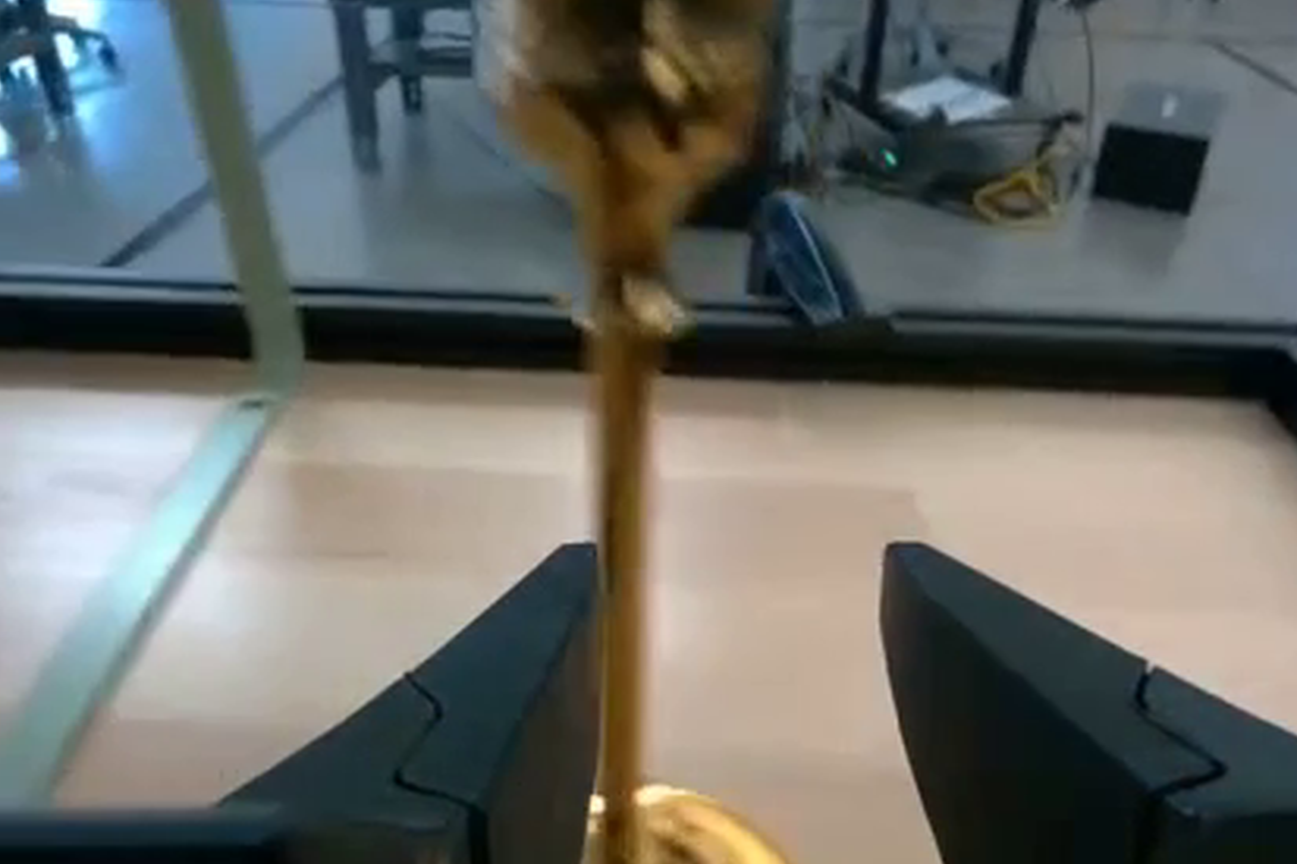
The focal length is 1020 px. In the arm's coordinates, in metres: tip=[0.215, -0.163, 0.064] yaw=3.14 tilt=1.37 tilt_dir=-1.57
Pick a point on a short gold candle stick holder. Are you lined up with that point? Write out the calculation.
Short gold candle stick holder: at (620, 403)
Going straight down, the gripper lands at: (766, 597)
Error right in the image ≈ -0.014 m
Error up in the image ≈ 0.002 m
Image right, in the arm's axes = (cos(yaw), sin(yaw)) = (cos(3.14), sin(3.14)) = (-1.000, 0.002)
Image up, in the arm's axes = (-sin(yaw), cos(yaw)) = (-0.002, -1.000)
Move = error right × image right + error up × image up = -0.014 × (-1.000, 0.002) + 0.002 × (-0.002, -1.000) = (0.014, -0.002) m
New position = tip + move = (0.215, -0.163) + (0.014, -0.002) = (0.229, -0.165) m
Length of the move = √(0.014² + (-0.002)²) = 0.014 m
Lined up (within 0.02 m)? 0.014 < 0.02, so yes
